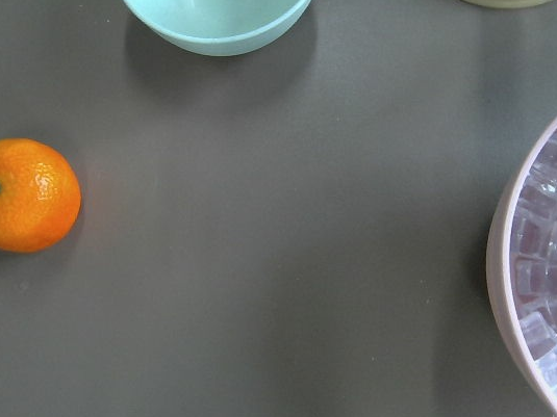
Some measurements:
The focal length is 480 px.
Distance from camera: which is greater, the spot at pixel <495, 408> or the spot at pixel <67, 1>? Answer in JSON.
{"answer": "spot at pixel <67, 1>"}

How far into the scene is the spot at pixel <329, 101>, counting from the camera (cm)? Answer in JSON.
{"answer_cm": 33.0}

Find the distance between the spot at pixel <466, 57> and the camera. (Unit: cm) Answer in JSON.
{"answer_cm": 33.0}

